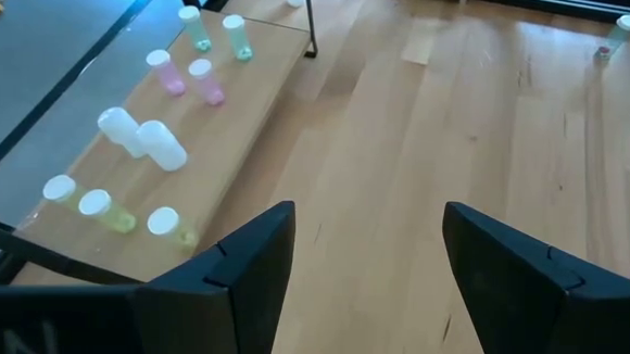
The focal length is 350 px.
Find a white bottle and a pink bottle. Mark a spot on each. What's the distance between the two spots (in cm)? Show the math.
White bottle: at (161, 143), depth ≈ 37.8 cm
Pink bottle: at (201, 66), depth ≈ 41.9 cm
Gap across the image ≈ 9.8 cm
Depth gap = 41.9 - 37.8 = 4.1 cm
Distance = sqrt(gap across the image^2 + depth gap^2) = sqrt(9.8^2 + 4.1^2) = 10.6 cm
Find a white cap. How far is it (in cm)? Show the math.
Location: (59, 187)
Opposite edges: (43, 188), (75, 188)
Apparent size = 75 - 43 = 32 px
Real size ≈ 3.0 cm
Depth = focal length * real size / apparent size = 350 * 3.0 / 32 = 32.8 cm
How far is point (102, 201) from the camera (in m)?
0.335
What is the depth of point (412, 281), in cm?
39.2
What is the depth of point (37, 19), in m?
1.967
